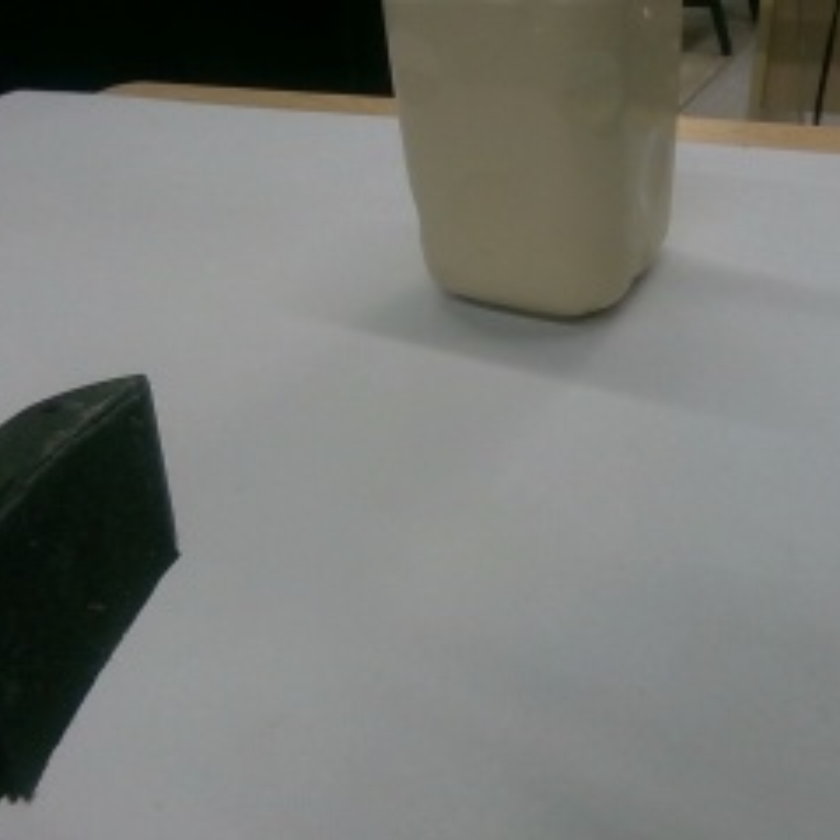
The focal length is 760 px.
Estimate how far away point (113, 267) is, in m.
0.355
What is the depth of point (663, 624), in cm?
17.3
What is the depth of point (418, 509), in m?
0.211
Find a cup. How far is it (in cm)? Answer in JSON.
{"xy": [537, 148], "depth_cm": 23.7}
